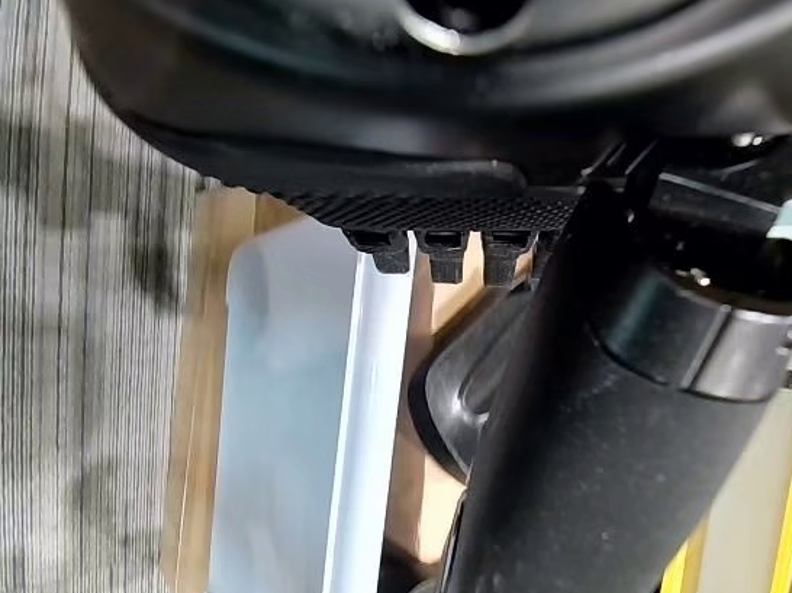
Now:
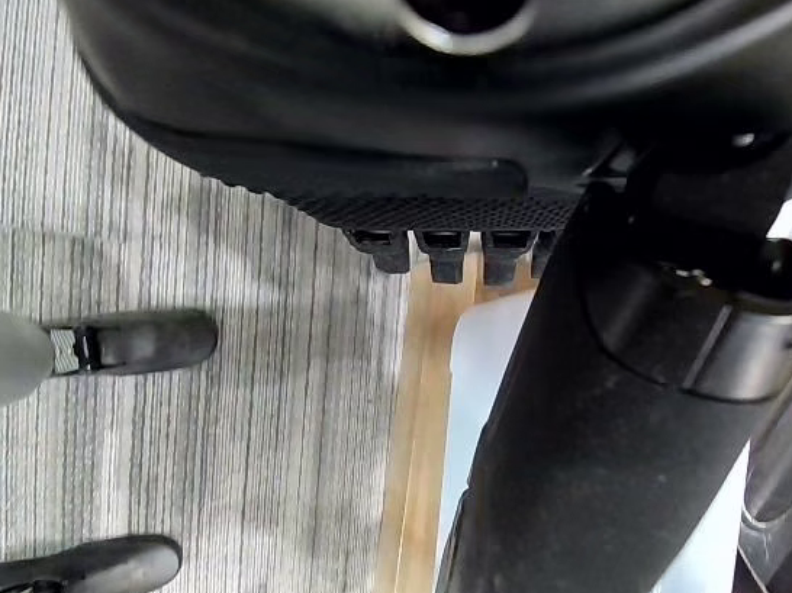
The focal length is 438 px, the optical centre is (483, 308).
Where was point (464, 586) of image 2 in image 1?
on the gripper
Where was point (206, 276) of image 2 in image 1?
out of view
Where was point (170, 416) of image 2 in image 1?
out of view
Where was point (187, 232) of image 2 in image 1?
out of view
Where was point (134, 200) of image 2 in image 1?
out of view
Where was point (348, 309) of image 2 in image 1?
[113, 239]
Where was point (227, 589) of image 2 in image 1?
out of view
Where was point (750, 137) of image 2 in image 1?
on the gripper
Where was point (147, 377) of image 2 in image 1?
out of view
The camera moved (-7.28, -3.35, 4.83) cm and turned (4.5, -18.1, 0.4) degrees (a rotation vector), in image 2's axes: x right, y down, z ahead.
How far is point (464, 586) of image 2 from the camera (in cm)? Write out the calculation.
Match in image 1: it moves with the camera, so can't triangulate
Estimated depth ≈ 9.0 cm
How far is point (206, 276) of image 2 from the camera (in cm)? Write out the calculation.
Match in image 1: out of view, so can't triangulate
Estimated depth ≈ 50.4 cm
